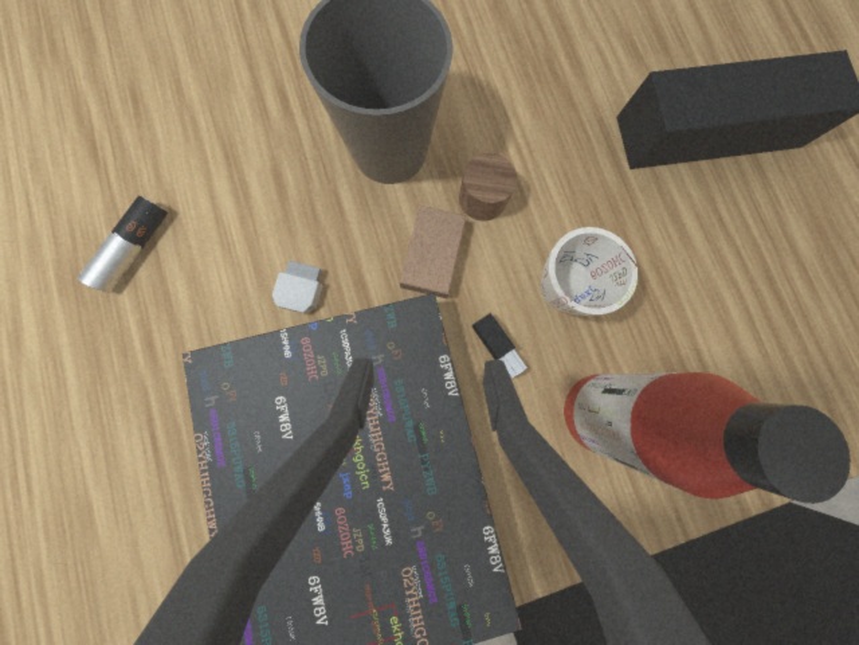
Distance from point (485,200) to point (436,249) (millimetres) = 43mm
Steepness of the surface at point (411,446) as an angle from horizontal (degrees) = 0°
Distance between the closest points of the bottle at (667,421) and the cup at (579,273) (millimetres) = 36mm
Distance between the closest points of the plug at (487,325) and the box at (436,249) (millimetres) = 25mm
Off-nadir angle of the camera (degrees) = 9°
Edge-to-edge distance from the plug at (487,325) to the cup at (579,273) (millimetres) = 35mm
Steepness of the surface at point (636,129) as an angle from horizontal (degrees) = 90°
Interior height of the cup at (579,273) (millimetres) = 33mm
